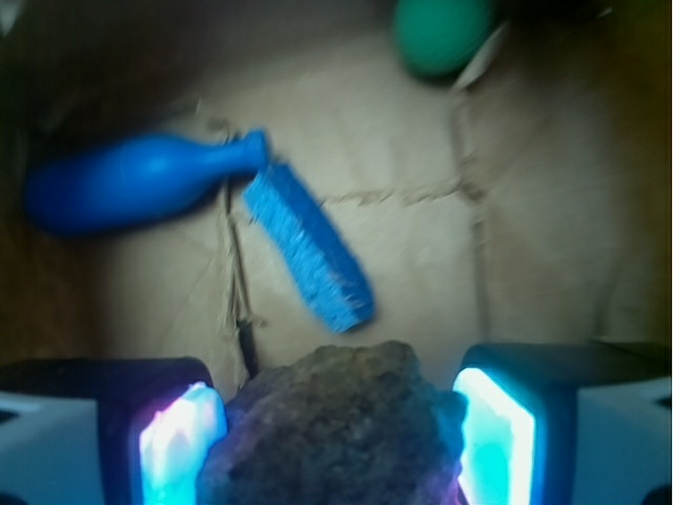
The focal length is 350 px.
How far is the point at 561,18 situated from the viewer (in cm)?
13.2

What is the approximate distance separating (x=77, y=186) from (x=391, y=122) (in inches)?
5.46

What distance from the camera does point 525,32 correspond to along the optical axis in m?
0.141

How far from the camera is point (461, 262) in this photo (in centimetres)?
15.0

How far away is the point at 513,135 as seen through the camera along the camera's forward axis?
0.480ft

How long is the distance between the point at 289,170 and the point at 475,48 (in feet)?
0.287

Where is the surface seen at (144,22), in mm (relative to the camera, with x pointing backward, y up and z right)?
(-142, 102, -76)

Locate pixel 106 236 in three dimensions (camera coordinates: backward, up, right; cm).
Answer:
(-16.7, 1.1, -10.5)

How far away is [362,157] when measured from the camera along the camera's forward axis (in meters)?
0.155

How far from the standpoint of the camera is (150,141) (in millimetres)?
138

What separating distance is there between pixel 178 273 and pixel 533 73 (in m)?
0.184

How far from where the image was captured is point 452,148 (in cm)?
15.1

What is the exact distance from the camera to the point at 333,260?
0.131 metres

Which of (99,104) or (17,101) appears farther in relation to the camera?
(99,104)

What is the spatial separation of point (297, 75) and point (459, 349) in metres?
0.144
